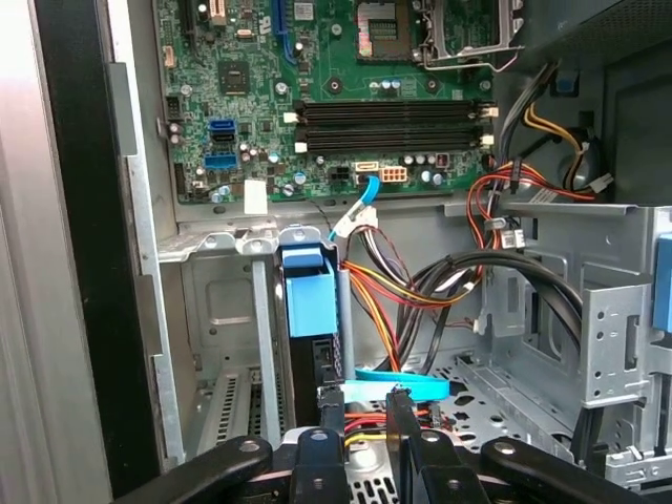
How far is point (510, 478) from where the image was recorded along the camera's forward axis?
9.8 cm

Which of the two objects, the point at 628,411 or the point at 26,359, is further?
the point at 26,359

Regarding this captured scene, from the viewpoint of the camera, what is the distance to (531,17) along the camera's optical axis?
0.284 m

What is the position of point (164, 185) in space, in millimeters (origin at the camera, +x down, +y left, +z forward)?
(-49, 117, 283)

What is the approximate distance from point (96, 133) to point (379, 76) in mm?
224

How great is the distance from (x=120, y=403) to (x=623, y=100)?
40.7 centimetres

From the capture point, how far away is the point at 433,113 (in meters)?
0.316

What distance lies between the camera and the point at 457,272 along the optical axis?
30.1 centimetres

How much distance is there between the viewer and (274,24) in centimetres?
29.4

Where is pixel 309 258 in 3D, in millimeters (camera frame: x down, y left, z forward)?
(1, 11, 174)

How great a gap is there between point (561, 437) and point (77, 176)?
0.289 m

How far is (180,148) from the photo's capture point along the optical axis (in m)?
0.295

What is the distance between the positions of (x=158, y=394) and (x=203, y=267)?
17.0cm

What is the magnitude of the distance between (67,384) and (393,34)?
0.368 m

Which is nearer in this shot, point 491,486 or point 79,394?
point 491,486

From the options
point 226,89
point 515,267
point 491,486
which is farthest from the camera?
point 226,89

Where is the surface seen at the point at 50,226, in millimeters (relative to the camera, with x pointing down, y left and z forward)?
(-23, 211, 305)

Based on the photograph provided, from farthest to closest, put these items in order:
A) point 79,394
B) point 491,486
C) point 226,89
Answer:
point 79,394 > point 226,89 > point 491,486

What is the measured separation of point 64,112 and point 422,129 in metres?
0.242

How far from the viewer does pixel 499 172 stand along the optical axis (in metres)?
0.306

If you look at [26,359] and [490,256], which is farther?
[26,359]

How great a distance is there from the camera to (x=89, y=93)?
14.0 centimetres

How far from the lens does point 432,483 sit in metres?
0.089
